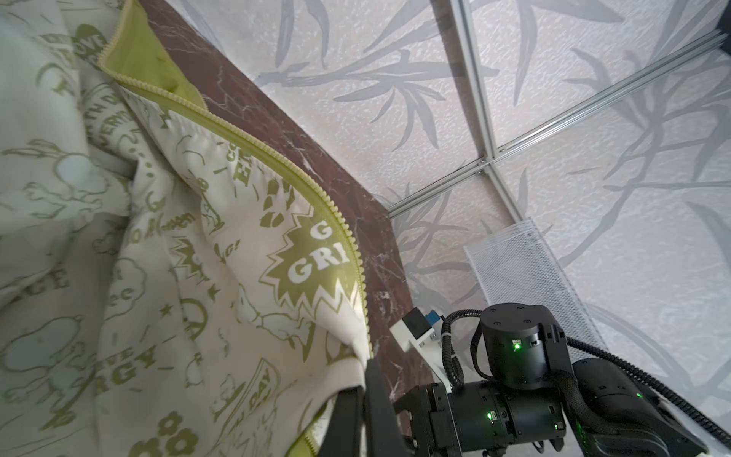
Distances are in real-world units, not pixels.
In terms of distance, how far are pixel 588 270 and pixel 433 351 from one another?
1.964 feet

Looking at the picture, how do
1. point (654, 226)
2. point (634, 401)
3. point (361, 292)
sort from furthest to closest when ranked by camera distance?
1. point (654, 226)
2. point (634, 401)
3. point (361, 292)

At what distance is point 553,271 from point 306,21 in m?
0.759

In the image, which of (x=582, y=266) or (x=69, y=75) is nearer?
(x=69, y=75)

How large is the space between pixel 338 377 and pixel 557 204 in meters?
0.859

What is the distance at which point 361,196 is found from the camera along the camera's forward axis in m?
0.753

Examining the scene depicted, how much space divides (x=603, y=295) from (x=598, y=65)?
21.59 inches

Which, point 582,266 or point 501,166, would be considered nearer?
point 582,266

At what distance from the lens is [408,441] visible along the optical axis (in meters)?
0.266

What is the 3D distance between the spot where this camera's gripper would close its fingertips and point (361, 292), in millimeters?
28

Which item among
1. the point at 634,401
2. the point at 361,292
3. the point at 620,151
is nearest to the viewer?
the point at 361,292

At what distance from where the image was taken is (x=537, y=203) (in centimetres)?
75.3

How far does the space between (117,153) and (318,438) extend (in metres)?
0.186

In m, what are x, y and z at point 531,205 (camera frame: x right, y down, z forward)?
(0.496, -0.061, 0.760)

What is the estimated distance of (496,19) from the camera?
0.529m

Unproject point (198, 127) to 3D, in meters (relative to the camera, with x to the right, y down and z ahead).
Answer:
(-0.100, -0.056, 0.153)

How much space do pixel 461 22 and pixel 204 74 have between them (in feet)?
1.512

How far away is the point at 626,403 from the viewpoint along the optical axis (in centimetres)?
21.5

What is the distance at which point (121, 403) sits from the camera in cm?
12.7

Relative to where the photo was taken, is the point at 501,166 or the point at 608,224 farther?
the point at 501,166

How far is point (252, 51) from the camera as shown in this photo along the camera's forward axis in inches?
19.03

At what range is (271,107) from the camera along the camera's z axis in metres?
0.511

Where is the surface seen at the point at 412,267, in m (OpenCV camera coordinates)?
(0.169, 0.129, 0.892)

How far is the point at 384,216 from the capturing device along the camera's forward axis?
0.868 m

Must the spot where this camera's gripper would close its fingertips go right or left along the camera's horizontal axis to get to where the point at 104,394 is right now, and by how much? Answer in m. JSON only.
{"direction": "left", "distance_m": 0.127}

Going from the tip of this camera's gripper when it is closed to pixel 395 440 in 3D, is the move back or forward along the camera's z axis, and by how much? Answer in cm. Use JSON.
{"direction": "back", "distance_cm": 3.5}

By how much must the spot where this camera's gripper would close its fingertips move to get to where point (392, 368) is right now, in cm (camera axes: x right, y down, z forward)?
(5.7, 21.2, 41.9)
